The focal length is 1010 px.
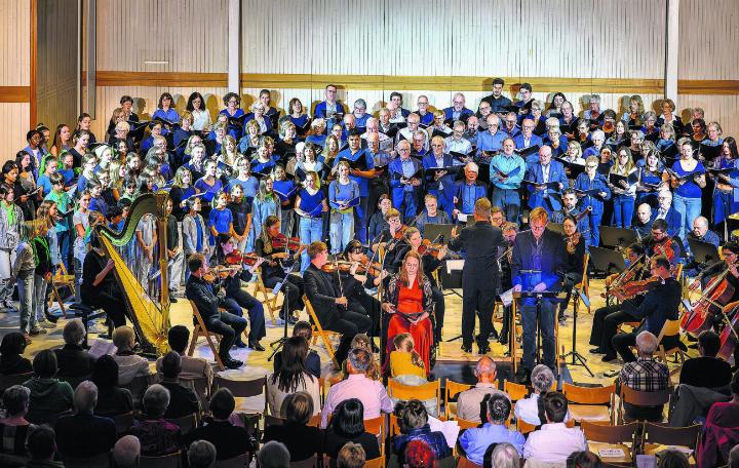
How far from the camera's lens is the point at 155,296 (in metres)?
9.11

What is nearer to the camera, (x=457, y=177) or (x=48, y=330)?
(x=48, y=330)

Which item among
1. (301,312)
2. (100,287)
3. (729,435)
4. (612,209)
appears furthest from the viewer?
(612,209)

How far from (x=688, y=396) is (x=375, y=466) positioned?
2.32m

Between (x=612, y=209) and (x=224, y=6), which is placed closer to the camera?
(x=612, y=209)

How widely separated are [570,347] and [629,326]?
1199 millimetres

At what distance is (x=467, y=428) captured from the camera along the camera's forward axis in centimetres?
624

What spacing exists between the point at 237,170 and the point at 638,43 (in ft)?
27.3

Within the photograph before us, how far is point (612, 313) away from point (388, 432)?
3.42 metres

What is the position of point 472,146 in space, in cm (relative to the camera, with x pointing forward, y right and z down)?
(1399, 143, -121)

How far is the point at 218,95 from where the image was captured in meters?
17.8

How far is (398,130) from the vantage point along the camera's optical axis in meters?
14.2

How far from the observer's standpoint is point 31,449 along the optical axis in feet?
16.4

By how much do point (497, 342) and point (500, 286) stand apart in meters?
0.71

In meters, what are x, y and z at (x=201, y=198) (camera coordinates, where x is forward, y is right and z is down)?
(12.41, -2.06, -0.43)

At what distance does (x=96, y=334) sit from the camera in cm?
1034

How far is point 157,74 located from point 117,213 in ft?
26.0

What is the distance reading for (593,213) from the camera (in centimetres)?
1355

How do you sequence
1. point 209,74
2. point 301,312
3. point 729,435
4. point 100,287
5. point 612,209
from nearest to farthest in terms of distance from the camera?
point 729,435 < point 100,287 < point 301,312 < point 612,209 < point 209,74

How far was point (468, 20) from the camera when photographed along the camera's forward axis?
58.9 ft

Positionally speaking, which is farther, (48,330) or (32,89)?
(32,89)

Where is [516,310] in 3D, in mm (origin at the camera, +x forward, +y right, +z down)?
(10383, 1512, 785)

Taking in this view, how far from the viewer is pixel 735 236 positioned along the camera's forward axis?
35.9 feet
